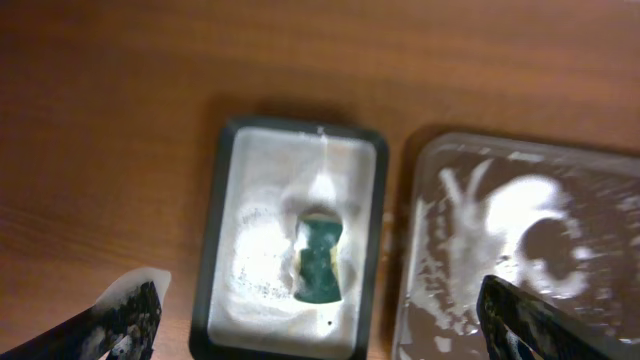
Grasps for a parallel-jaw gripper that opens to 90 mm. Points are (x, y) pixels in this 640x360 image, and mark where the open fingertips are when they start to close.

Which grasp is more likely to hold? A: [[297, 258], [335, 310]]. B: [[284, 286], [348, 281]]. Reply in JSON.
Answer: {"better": "B", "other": "finger_hits_object"}

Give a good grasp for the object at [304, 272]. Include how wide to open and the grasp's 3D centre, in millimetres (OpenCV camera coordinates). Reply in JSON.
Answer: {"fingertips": [[288, 255], [345, 257]], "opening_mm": 66, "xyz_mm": [-5, 87, 373]}

